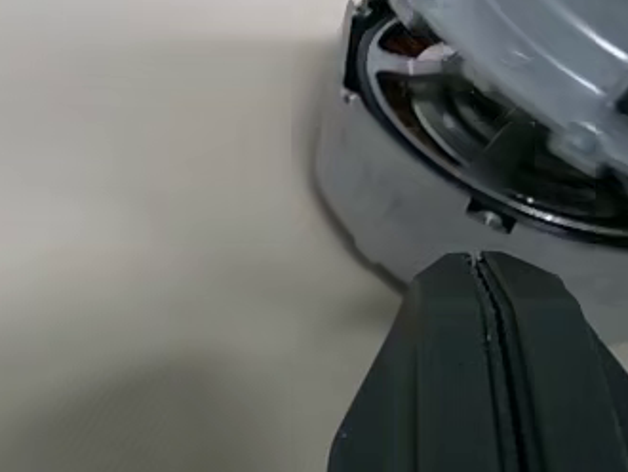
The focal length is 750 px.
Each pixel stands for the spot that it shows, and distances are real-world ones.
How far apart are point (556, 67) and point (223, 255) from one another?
0.222ft

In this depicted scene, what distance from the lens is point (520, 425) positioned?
0.06 meters

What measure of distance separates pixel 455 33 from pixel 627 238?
4.3 cm

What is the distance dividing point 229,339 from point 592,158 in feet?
0.21

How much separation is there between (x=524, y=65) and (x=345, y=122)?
34 mm

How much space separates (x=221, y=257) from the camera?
13.9 centimetres

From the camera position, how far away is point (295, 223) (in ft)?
0.49

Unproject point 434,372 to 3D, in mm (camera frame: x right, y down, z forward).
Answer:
(10, 12, 64)

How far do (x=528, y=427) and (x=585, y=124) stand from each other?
0.06 metres

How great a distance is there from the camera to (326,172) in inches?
5.56

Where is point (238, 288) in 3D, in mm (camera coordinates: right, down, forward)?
(-13, 9, 134)

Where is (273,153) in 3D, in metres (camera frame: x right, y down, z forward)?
(-0.008, -0.018, 0.161)

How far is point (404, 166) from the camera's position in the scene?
0.12m

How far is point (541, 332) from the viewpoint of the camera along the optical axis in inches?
2.71

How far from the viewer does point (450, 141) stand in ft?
0.41

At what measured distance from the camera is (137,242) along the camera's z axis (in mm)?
138

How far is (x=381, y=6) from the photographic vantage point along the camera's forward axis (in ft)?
0.48
